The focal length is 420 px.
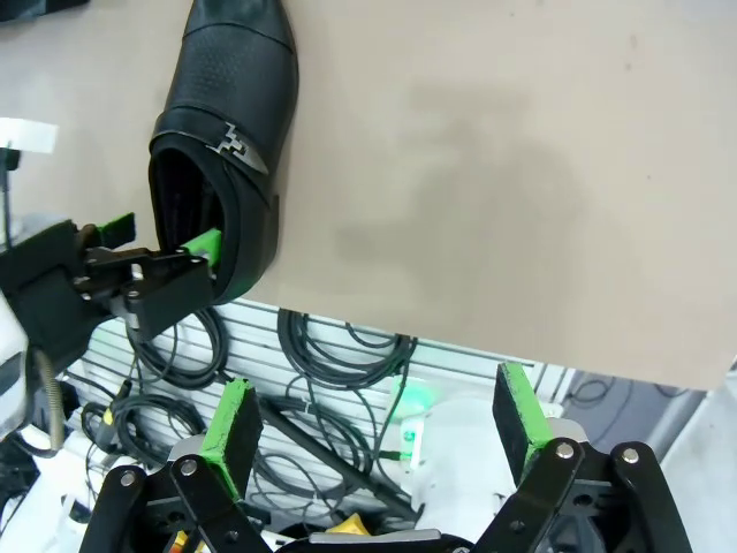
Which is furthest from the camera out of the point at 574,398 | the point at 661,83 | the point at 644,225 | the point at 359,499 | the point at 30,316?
the point at 574,398

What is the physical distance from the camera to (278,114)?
0.284 meters

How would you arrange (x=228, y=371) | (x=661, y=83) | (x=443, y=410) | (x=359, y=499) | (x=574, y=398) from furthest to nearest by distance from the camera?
(x=574, y=398) → (x=359, y=499) → (x=228, y=371) → (x=443, y=410) → (x=661, y=83)

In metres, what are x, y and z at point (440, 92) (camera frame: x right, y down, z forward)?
(0.052, -0.145, 0.282)

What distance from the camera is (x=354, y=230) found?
0.337 metres

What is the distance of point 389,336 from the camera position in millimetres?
530

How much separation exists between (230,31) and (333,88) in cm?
9.0

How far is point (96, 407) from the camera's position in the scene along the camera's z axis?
28.61 inches

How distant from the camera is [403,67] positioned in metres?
0.279

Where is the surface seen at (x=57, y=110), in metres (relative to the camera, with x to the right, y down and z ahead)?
(-0.344, -0.198, 0.336)

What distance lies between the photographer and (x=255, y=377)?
23.95 inches

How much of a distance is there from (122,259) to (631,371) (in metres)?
0.425

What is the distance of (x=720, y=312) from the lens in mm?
298

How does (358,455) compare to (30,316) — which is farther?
(358,455)

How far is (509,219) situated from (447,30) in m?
0.152

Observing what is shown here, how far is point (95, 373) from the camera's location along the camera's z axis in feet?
2.239

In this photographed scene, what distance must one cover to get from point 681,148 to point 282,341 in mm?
514

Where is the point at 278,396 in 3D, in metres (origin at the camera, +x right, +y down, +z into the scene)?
(-0.138, 0.162, 0.611)

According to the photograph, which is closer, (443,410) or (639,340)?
(639,340)

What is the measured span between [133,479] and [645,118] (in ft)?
1.209

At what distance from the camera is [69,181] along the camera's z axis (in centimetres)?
36.9

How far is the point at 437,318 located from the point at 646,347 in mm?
204
